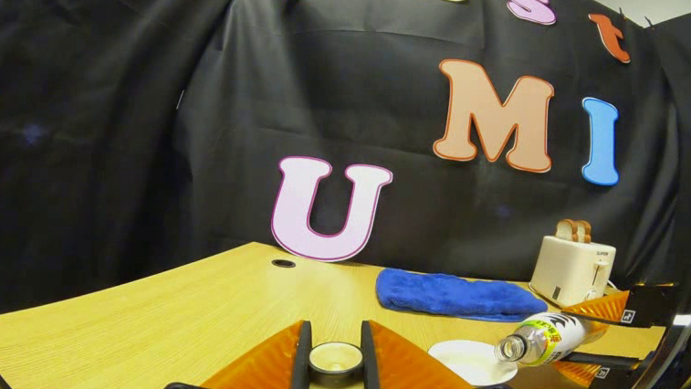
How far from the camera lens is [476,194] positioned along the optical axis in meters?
0.75

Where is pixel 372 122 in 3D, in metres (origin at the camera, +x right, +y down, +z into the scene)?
(0.079, -0.234, 0.815)

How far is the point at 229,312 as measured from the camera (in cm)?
35.1

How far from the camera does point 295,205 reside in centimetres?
82.7

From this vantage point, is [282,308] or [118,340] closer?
[118,340]

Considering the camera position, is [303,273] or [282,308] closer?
[282,308]

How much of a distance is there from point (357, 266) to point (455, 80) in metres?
0.64

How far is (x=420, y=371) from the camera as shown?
0.09 metres

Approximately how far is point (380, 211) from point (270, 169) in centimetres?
35.8

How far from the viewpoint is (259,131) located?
0.86m

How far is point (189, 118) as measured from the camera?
77.2cm

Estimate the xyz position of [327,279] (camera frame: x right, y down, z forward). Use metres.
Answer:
(-0.039, 0.208, 0.600)

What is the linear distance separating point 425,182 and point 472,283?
34.4 cm

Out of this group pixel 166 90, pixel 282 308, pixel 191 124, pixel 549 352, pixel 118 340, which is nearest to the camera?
pixel 549 352

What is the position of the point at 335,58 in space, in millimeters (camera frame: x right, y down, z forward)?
(-30, -484, 828)

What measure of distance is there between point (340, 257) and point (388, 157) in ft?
1.11

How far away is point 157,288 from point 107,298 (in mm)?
95

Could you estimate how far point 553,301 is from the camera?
0.51 metres

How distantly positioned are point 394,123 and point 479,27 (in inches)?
19.19

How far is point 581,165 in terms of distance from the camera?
2.249 feet

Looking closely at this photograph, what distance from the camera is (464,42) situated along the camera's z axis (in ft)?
2.40

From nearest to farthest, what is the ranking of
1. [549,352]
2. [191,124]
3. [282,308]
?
[549,352]
[282,308]
[191,124]
